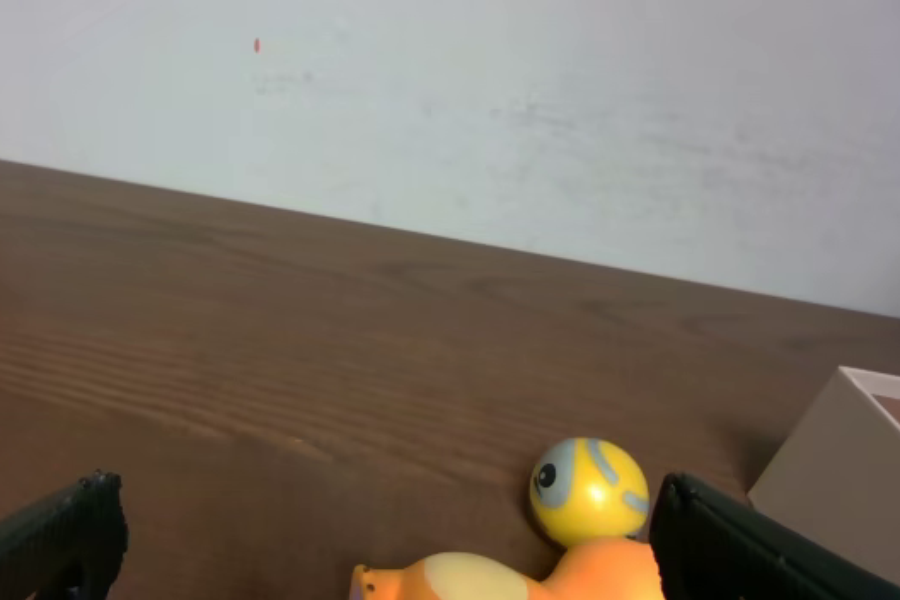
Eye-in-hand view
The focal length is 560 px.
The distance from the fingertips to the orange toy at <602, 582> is 16.3 cm.
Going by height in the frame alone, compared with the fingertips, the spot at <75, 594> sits lower.
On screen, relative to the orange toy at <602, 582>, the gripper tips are higher.
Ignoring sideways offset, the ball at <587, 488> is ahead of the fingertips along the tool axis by 12.9 cm.
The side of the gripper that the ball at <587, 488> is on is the right.
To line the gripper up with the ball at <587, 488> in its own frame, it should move 9.9 cm right and 12.1 cm down.
